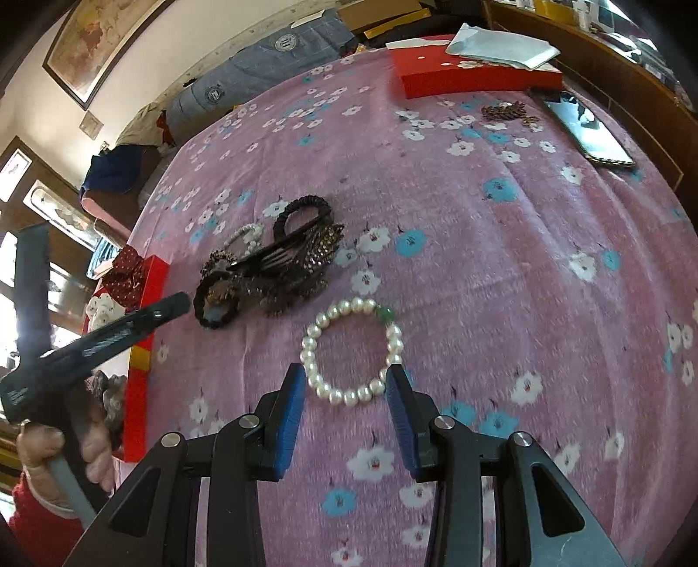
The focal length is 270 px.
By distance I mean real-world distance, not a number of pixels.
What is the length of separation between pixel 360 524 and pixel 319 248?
7.27 inches

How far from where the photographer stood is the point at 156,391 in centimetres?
22.9

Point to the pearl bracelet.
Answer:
[351,349]

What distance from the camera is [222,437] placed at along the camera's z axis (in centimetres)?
6.4

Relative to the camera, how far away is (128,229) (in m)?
1.335

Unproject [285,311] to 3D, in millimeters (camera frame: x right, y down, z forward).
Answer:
(-45, 8, 202)

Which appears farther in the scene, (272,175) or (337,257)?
(272,175)

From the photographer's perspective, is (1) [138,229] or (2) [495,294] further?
(1) [138,229]

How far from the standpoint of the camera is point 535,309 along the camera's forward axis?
135mm

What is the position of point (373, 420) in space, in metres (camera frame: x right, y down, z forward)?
(0.017, 0.071, 0.148)

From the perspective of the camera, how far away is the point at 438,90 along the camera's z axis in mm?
244

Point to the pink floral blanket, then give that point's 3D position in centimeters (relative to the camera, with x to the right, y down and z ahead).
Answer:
(502, 262), at (10.4, -2.6, 15.4)

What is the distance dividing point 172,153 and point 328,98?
179.0 cm

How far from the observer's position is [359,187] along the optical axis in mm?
226

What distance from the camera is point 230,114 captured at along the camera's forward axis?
50.1cm

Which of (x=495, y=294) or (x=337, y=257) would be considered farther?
(x=337, y=257)

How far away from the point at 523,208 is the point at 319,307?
172 millimetres

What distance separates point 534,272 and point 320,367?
0.513 ft

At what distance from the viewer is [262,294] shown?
0.182 m
